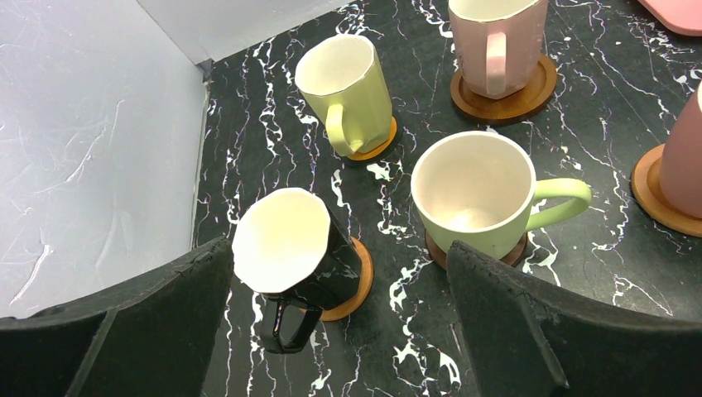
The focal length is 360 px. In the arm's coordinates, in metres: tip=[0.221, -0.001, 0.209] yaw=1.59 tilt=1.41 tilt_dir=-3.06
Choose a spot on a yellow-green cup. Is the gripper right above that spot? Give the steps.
Yellow-green cup: at (337, 72)
Spot straight below the gripper: (418, 330)
Gap right in the image ~ -0.042 m
Gap up in the image ~ 0.235 m
Image right, in the arm's axes = (cos(yaw), sin(yaw)) = (cos(1.59), sin(1.59)) = (-0.019, 1.000)
Image up, in the arm's axes = (-sin(yaw), cos(yaw)) = (-1.000, -0.019)
Move = gap right * image right + gap up * image up = -0.042 * (-0.019, 1.000) + 0.235 * (-1.000, -0.019) = (-0.234, -0.046) m
Target = tip + move = (0.221, -0.001) + (-0.234, -0.046) = (-0.013, -0.047) m
Length of the move = sqrt((-0.234)**2 + (-0.046)**2) = 0.238 m
Lined up (within 0.02 m)? 0.238 >= 0.02, so no
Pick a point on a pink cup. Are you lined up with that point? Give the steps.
Pink cup: at (496, 26)
Spot straight below the gripper: (418, 330)
Gap right in the image ~ 0.105 m
Gap up in the image ~ 0.215 m
Image right, in the arm's axes = (cos(yaw), sin(yaw)) = (cos(1.59), sin(1.59)) = (-0.019, 1.000)
Image up, in the arm's axes = (-sin(yaw), cos(yaw)) = (-1.000, -0.019)
Move = gap right * image right + gap up * image up = 0.105 * (-0.019, 1.000) + 0.215 * (-1.000, -0.019) = (-0.217, 0.101) m
Target = tip + move = (0.221, -0.001) + (-0.217, 0.101) = (0.004, 0.100) m
Length of the move = sqrt((-0.217)**2 + 0.101**2) = 0.239 m
Lined up (within 0.02 m)? 0.239 >= 0.02, so no
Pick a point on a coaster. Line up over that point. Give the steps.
Coaster: at (659, 208)
Spot straight below the gripper: (418, 330)
Gap right in the image ~ 0.203 m
Gap up in the image ~ 0.079 m
Image right, in the arm's axes = (cos(yaw), sin(yaw)) = (cos(1.59), sin(1.59)) = (-0.019, 1.000)
Image up, in the arm's axes = (-sin(yaw), cos(yaw)) = (-1.000, -0.019)
Move = gap right * image right + gap up * image up = 0.203 * (-0.019, 1.000) + 0.079 * (-1.000, -0.019) = (-0.083, 0.201) m
Target = tip + move = (0.221, -0.001) + (-0.083, 0.201) = (0.138, 0.200) m
Length of the move = sqrt((-0.083)**2 + 0.201**2) = 0.217 m
Lined up before the move (within 0.02 m)? 0.217 >= 0.02, so no
